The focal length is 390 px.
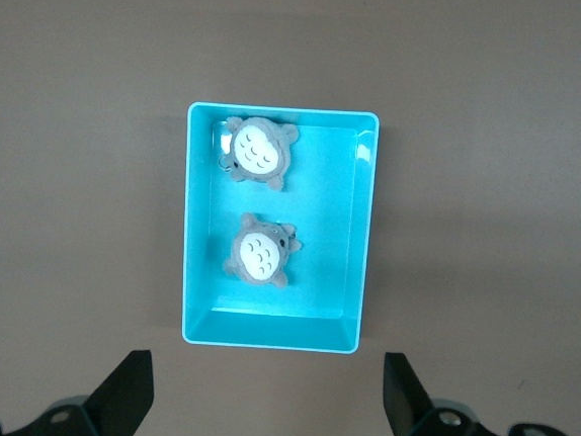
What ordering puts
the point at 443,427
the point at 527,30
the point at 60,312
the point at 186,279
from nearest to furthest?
1. the point at 443,427
2. the point at 186,279
3. the point at 527,30
4. the point at 60,312

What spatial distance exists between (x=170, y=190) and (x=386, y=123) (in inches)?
13.62

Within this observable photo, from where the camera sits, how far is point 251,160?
536mm

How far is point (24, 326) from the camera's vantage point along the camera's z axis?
25.18 inches

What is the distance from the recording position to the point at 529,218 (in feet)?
1.99

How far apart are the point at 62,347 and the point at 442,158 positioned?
686 millimetres

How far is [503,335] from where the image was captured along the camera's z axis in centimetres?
63.0

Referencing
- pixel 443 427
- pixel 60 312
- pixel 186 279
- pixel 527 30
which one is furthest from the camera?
pixel 60 312

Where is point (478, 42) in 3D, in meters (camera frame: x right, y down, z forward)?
(0.277, -0.258, 0.578)

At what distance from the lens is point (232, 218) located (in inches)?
24.19

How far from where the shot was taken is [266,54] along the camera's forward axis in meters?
0.58

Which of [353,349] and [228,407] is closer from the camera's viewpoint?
[353,349]

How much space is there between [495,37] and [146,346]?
724 millimetres

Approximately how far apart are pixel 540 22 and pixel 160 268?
0.68 m

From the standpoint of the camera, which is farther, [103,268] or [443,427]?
[103,268]

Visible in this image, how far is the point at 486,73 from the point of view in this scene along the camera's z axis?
22.96 inches

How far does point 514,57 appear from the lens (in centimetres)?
58.0

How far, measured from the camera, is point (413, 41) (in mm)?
580

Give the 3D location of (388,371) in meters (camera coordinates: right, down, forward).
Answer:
(0.036, 0.057, 0.143)

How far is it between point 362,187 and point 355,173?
57mm

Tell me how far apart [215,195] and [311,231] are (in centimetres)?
15.9

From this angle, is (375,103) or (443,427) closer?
(443,427)

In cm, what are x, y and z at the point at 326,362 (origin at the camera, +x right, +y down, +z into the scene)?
(5.9, 23.9, 64.1)
